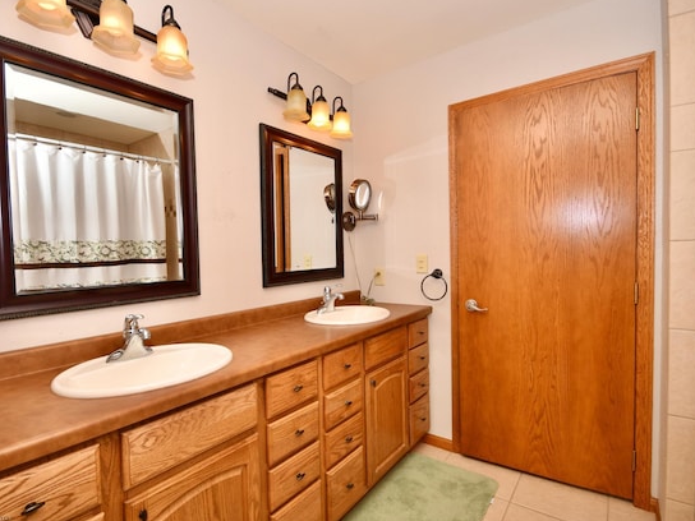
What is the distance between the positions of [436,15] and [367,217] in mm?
1163

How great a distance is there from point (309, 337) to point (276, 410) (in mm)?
345

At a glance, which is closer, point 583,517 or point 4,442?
point 4,442

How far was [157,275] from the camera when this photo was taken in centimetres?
145

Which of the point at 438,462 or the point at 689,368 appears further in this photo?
the point at 438,462

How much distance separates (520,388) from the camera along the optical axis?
1.97m

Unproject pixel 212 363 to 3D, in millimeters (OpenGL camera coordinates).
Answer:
(-443, -338, -1171)

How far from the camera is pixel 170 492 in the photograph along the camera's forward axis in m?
0.95

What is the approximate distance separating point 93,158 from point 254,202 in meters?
0.70

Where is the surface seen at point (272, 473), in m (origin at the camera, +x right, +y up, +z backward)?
(-0.26, -0.73, -1.23)

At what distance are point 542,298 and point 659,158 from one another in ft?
2.61

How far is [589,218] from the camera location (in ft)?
5.81

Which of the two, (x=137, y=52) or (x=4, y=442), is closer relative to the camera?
(x=4, y=442)

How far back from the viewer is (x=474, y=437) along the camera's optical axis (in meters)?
2.12

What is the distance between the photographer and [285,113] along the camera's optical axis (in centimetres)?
186

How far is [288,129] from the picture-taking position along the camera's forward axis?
6.65 feet

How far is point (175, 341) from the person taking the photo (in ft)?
4.76

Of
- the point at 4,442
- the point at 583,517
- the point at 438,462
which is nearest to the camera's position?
the point at 4,442

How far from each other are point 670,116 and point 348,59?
5.36ft

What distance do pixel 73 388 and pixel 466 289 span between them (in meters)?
1.86

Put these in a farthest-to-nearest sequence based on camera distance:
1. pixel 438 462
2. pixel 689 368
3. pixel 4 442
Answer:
pixel 438 462, pixel 689 368, pixel 4 442

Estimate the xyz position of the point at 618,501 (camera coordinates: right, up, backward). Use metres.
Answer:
(1.31, -1.17, -1.74)

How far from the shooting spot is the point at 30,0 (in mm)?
1022
